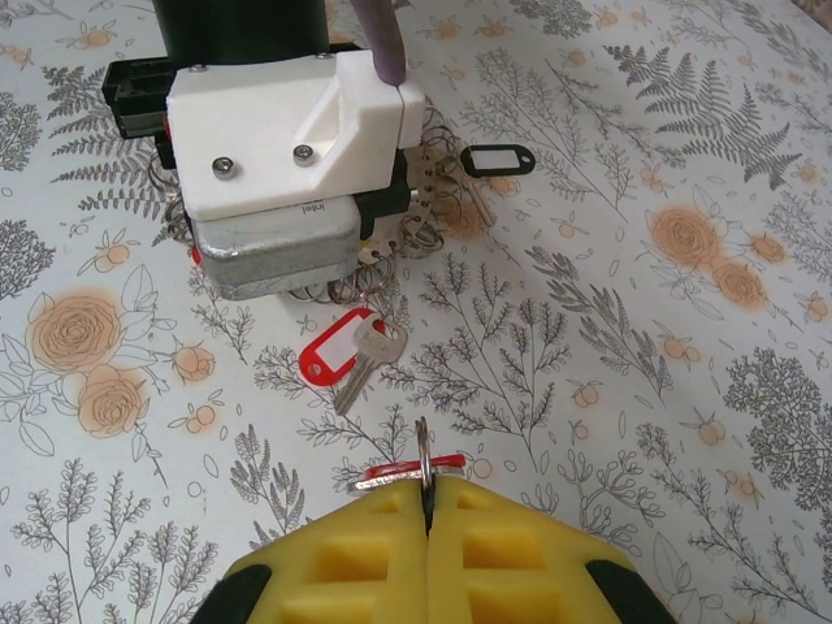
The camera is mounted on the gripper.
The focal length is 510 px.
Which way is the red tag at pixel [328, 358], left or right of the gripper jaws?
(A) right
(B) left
B
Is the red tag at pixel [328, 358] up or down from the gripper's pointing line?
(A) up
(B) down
B
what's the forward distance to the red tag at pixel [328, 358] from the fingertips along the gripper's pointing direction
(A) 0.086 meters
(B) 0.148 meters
B
